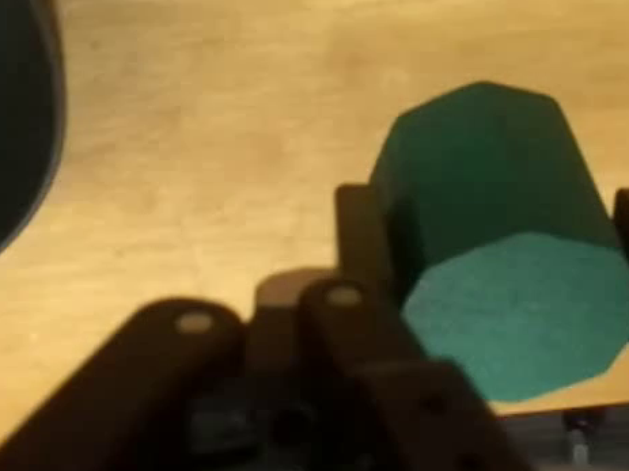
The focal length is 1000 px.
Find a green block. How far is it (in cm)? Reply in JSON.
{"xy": [525, 299], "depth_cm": 14.3}
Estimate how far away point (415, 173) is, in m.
0.157
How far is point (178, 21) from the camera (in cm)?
27.8
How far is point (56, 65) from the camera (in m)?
0.199
